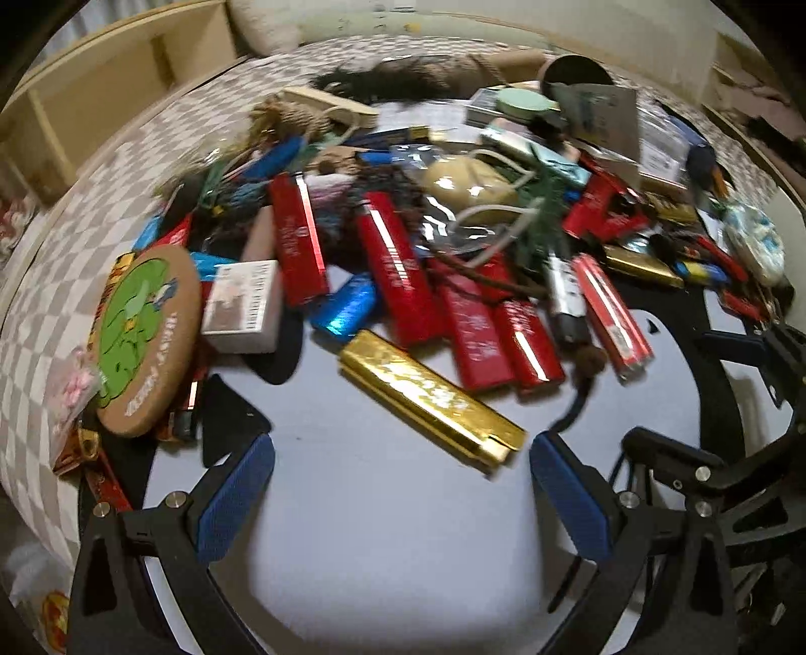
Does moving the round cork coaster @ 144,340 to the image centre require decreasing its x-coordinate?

no

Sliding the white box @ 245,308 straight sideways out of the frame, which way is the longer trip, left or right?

right

